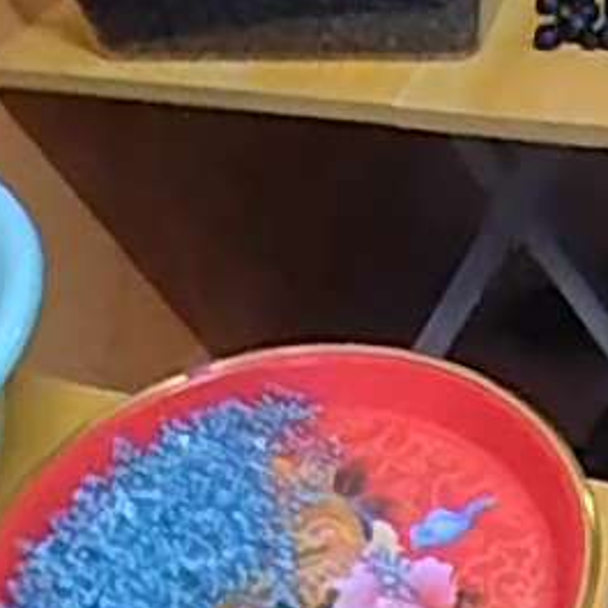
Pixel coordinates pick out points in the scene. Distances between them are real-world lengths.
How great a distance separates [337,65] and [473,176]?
233mm

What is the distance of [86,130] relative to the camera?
3.518 feet

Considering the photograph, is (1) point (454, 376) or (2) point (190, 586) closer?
(2) point (190, 586)

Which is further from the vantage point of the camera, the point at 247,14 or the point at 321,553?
the point at 247,14

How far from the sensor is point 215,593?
494 millimetres

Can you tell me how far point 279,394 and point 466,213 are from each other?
1.560 feet

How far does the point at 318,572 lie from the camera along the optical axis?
50.9 cm

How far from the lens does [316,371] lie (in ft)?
1.850

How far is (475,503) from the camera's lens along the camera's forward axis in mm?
519

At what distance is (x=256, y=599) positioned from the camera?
49.7 centimetres

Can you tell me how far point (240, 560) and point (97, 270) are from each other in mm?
554

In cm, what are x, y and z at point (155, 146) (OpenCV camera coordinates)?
(-11.5, -12.3, 108.8)

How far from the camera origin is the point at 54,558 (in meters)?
0.509

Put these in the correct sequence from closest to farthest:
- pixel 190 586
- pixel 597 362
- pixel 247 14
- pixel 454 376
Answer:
pixel 190 586, pixel 454 376, pixel 247 14, pixel 597 362

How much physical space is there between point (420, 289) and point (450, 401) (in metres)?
0.571

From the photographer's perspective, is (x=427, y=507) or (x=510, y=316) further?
(x=510, y=316)

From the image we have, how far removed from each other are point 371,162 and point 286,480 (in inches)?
19.58

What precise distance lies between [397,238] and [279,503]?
558 millimetres

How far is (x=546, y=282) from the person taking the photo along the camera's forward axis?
40.76 inches

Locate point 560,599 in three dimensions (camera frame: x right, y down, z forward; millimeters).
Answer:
(90, 104, 481)

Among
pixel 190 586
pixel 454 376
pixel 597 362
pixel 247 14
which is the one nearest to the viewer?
pixel 190 586

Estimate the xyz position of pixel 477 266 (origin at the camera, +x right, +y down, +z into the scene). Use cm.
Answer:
(13.5, -2.9, 106.6)

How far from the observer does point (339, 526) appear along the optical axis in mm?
524
